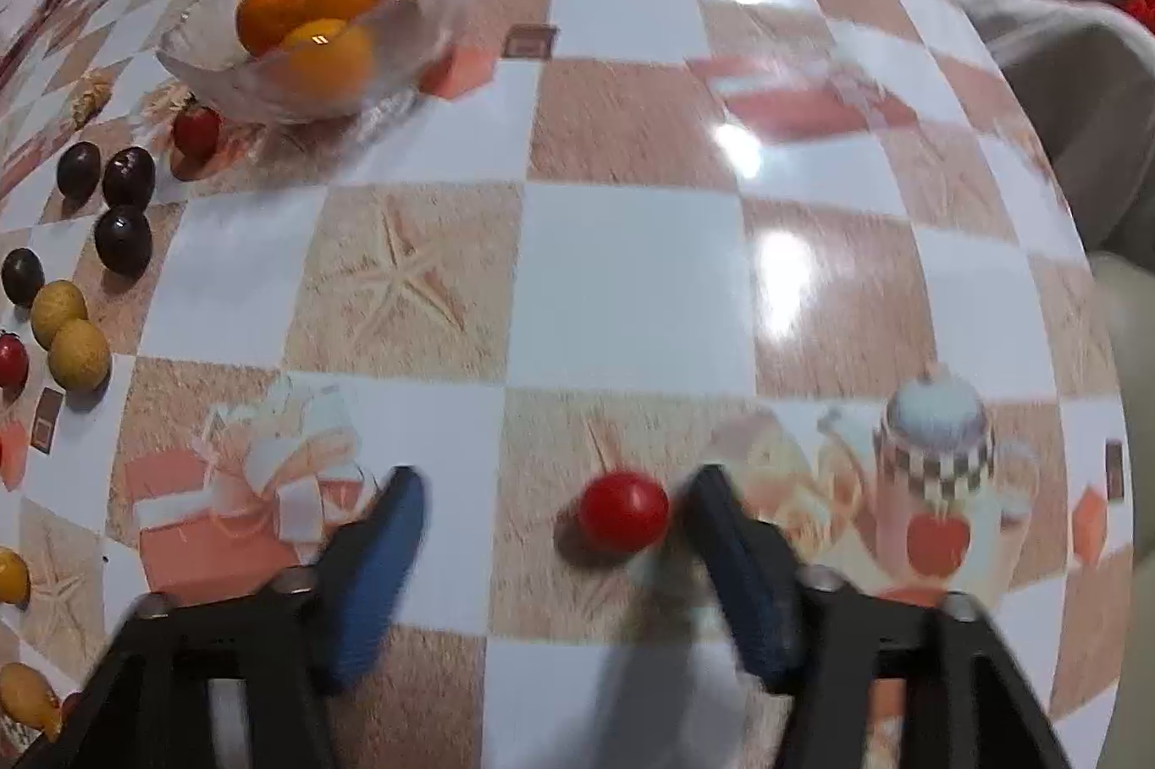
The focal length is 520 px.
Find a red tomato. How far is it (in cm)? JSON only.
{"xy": [621, 510], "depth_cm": 10.6}
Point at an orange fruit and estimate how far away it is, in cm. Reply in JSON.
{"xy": [273, 7], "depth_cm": 15.3}
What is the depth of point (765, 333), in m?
0.138
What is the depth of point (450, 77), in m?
0.175
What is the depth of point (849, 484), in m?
0.122
